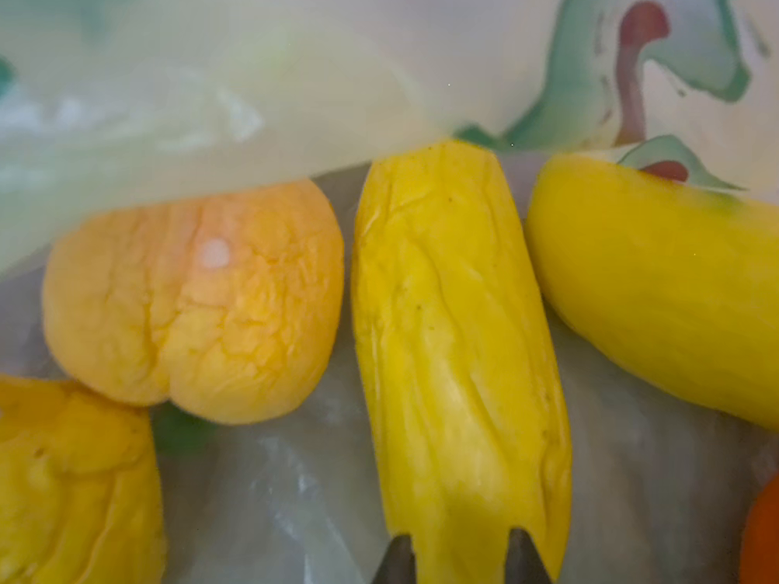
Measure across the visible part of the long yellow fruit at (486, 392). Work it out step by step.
Physical size ≈ 4.5 cm
Edges: (369, 413), (560, 380)
Size in the image = sqrt((560 - 369)^2 + (413 - 380)^2) = 194 px
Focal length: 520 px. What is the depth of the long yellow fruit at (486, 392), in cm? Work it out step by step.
Distance from the camera = focal length * physical size / size in the image = 520 * 4.5 / 194 = 12.1 cm
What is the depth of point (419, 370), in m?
0.12
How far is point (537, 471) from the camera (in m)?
0.11
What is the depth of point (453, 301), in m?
0.12
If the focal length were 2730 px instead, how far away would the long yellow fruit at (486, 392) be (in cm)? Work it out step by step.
Distance from the camera = focal length * physical size / size in the image = 2730 * 4.5 / 194 = 63.3 cm
